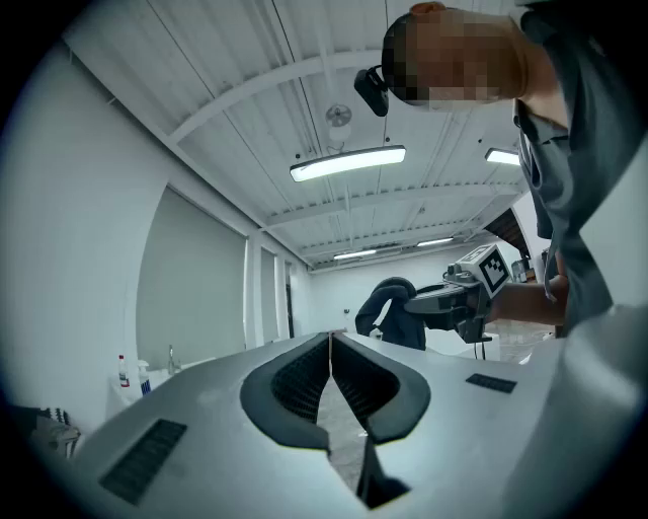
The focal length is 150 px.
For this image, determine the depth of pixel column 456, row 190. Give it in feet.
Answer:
6.9 feet
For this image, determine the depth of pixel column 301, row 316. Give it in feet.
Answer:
12.2 feet
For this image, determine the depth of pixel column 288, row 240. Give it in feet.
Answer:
11.2 feet
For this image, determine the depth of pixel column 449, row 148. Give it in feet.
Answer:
4.7 feet
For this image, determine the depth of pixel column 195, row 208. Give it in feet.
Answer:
4.9 feet
